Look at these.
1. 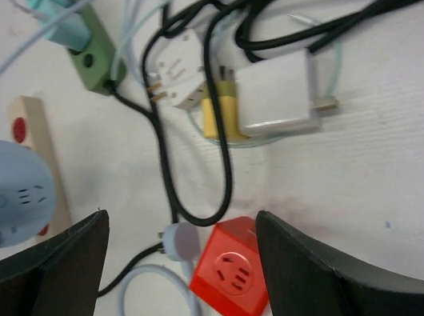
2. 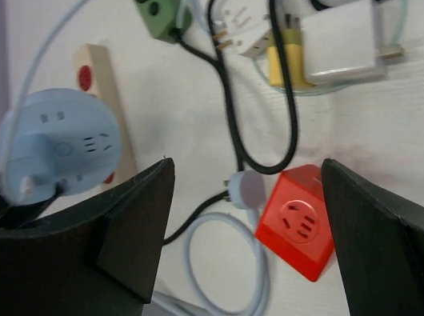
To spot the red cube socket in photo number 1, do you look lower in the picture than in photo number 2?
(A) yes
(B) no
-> (A)
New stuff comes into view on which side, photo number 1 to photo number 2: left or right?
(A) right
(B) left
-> (B)
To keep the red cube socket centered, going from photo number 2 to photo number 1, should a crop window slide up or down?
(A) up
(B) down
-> (B)
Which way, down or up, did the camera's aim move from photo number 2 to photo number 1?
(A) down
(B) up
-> (B)
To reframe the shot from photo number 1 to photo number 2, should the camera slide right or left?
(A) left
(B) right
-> (A)
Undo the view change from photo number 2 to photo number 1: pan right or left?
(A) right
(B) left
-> (B)
